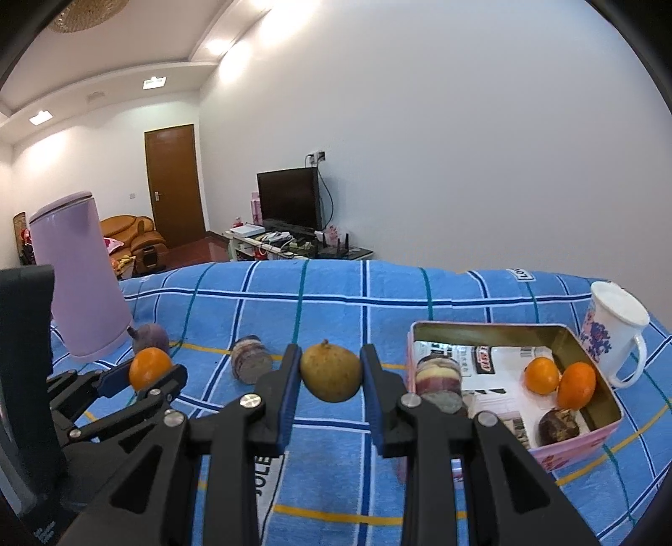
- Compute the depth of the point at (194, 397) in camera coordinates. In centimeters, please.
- Estimated at 21.4 centimeters.
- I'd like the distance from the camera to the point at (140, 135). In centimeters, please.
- I'd say 276.6 centimeters.
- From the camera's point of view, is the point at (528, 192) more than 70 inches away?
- No
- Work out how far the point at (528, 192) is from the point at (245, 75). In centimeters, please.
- Estimated: 288.0 centimeters.
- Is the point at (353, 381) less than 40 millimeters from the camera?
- No
